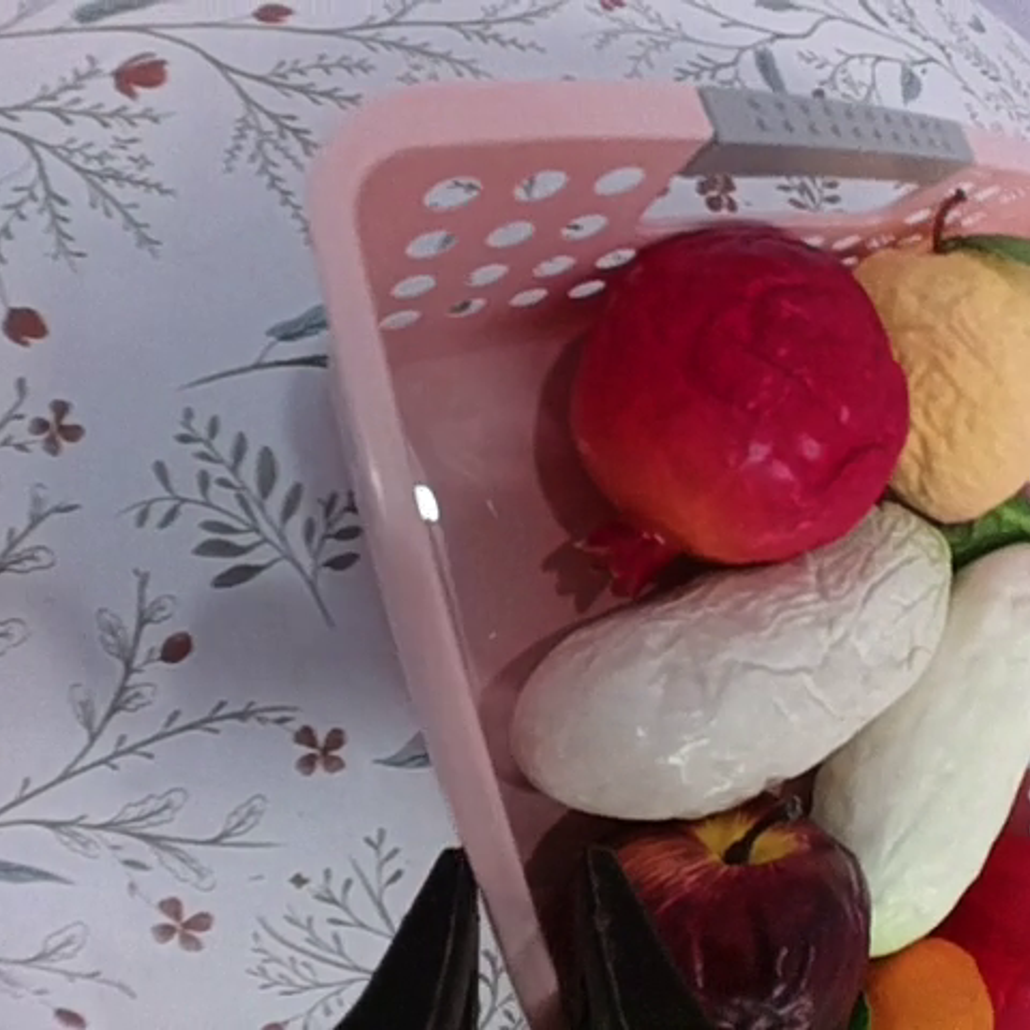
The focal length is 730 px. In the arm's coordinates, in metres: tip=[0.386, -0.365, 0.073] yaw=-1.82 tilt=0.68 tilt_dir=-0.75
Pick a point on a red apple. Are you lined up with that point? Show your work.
Red apple: pixel (758, 902)
Spot straight below the gripper: (528, 875)
Offset right in the picture: about 0.047 m
Offset up in the picture: about -0.017 m
Picture right, in the arm's axes = (cos(yaw), sin(yaw)) = (cos(-1.82), sin(-1.82)) = (-0.247, -0.969)
Picture up, in the arm's axes = (-sin(yaw), cos(yaw)) = (0.969, -0.247)
Move = offset right * picture right + offset up * picture up = 0.047 * (-0.247, -0.969) + (-0.017) * (0.969, -0.247) = (-0.028, -0.041) m
Target = tip + move = (0.386, -0.365) + (-0.028, -0.041) = (0.358, -0.406) m
Distance to move = sqrt((-0.028)^2 + (-0.041)^2) = 0.050 m
Lined up (within 0.02 m)? 0.050 >= 0.02, so no
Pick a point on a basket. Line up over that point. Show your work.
Basket: pixel (477, 209)
Spot straight below the gripper: (528, 875)
Offset right in the picture: about -0.007 m
Offset up in the picture: about 0.098 m
Picture right, in the arm's axes = (cos(yaw), sin(yaw)) = (cos(-1.82), sin(-1.82)) = (-0.247, -0.969)
Picture up, in the arm's axes = (-sin(yaw), cos(yaw)) = (0.969, -0.247)
Move = offset right * picture right + offset up * picture up = -0.007 * (-0.247, -0.969) + 0.098 * (0.969, -0.247) = (0.097, -0.017) m
Target = tip + move = (0.386, -0.365) + (0.097, -0.017) = (0.483, -0.382) m
Distance to move = sqrt(0.097^2 + (-0.017)^2) = 0.098 m
Already lined up (within 0.02 m)? 0.098 >= 0.02, so no
